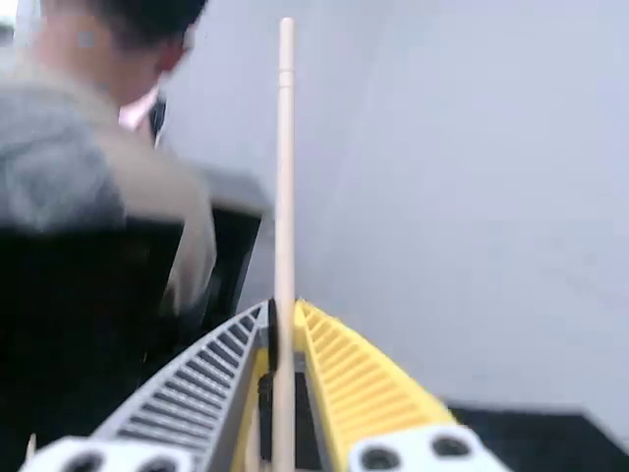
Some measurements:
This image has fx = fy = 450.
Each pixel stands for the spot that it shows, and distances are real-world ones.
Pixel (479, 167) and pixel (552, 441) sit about 59 cm from each other.
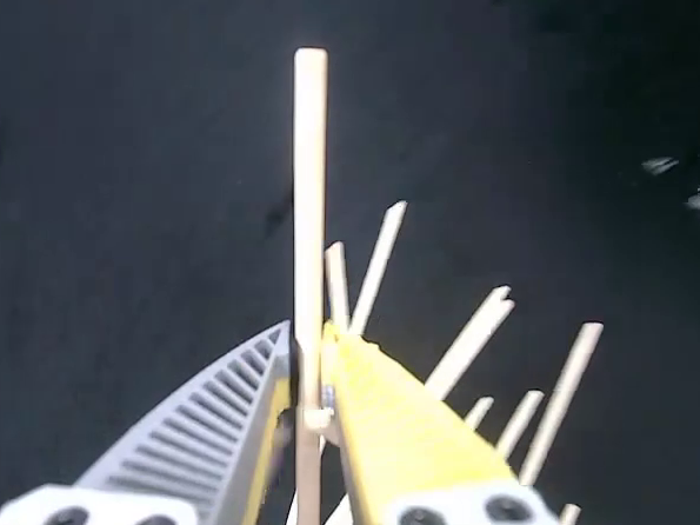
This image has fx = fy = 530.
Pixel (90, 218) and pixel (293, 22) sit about 16 cm from each other.
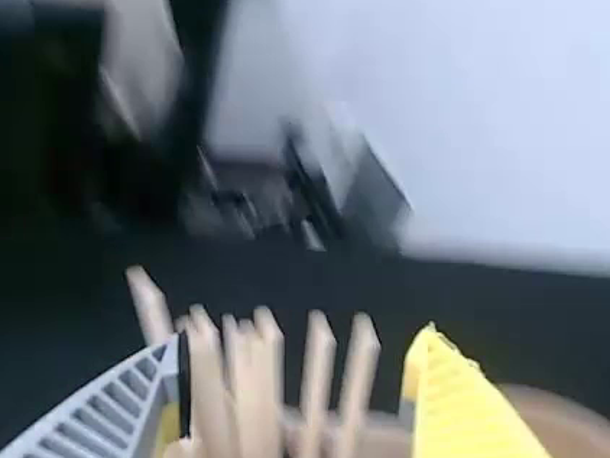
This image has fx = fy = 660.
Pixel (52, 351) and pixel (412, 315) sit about 27 cm from each other.
